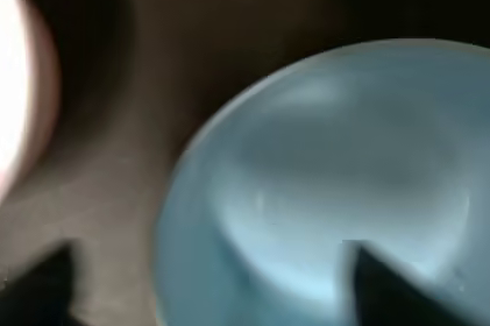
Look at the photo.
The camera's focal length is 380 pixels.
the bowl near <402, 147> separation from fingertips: 4 in
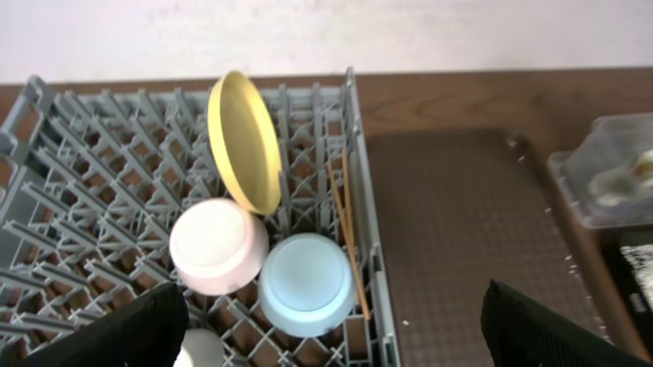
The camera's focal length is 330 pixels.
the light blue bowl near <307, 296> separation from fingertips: 11 in
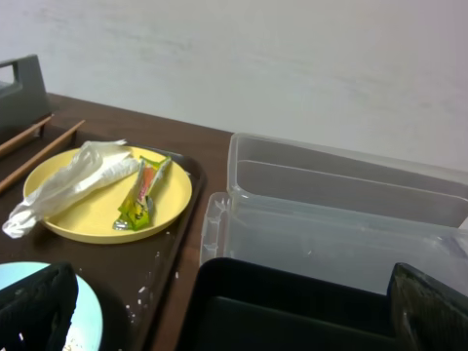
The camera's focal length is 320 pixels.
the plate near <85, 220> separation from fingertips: 11 in
